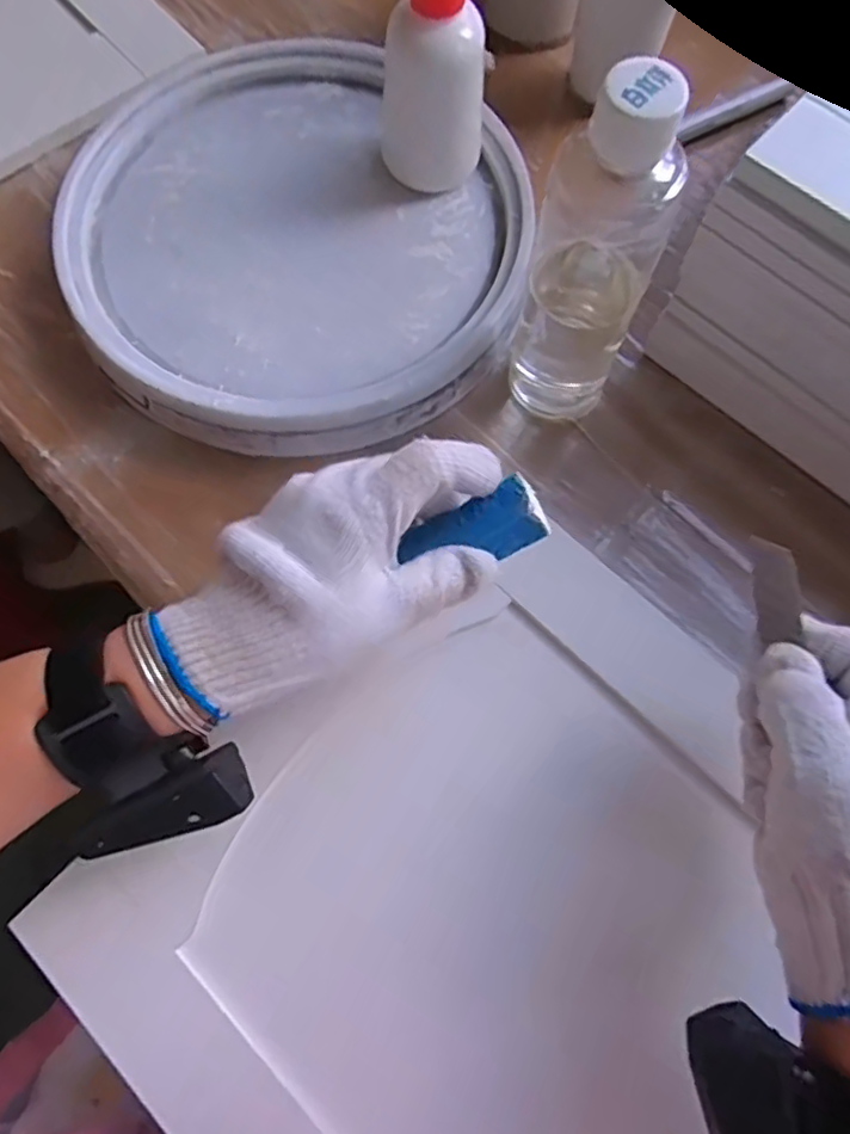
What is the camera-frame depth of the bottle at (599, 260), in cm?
34.1
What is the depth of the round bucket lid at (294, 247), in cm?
44.0
